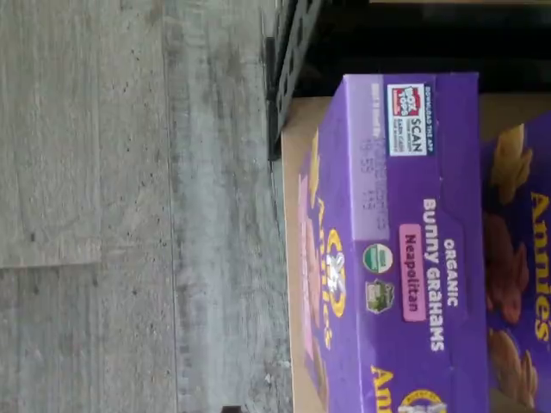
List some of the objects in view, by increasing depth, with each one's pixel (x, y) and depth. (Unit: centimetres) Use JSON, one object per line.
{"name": "purple cracker box", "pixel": [390, 214], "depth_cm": 17.3}
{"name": "black metal shelf rack", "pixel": [313, 43], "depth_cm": 22.9}
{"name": "purple cracker box", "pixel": [516, 185], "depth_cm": 25.6}

